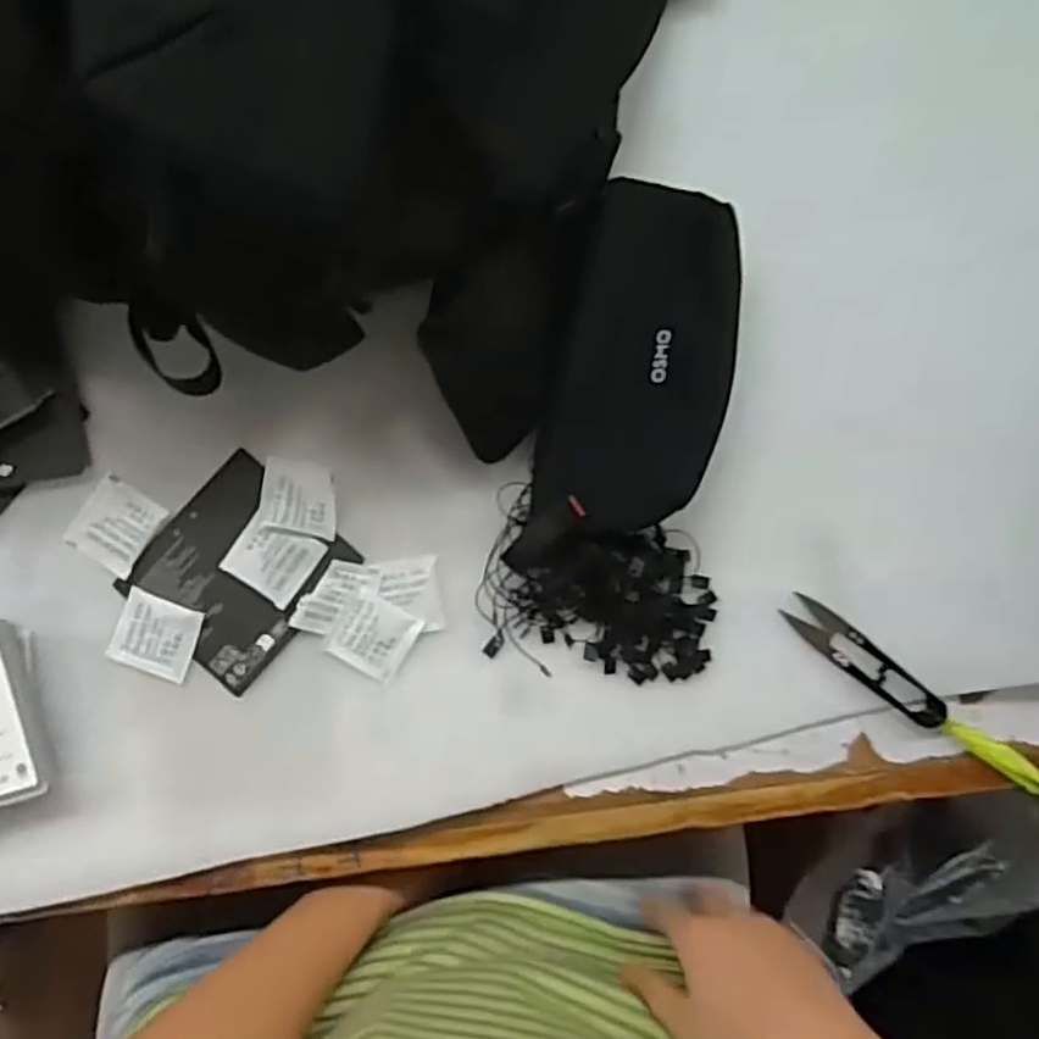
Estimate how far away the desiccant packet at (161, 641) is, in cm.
42.3
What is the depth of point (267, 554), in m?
0.424
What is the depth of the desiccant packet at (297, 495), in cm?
42.7
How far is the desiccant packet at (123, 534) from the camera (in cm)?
42.4
